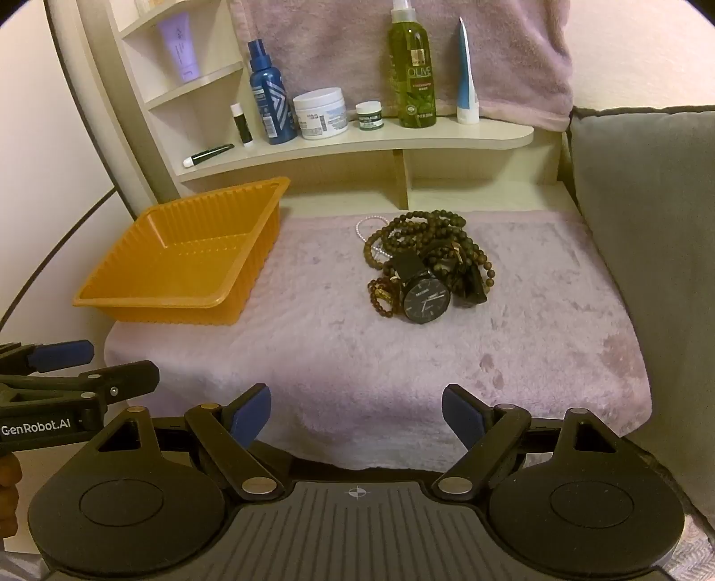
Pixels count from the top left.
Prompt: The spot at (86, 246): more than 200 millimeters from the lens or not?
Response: yes

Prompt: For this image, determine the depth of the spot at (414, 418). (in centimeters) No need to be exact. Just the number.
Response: 25

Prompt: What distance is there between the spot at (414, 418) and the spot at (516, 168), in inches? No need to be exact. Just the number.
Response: 15

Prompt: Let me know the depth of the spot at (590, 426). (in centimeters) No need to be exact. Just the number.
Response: 7

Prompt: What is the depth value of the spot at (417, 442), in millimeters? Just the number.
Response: 259

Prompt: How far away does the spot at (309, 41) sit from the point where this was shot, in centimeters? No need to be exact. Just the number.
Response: 32

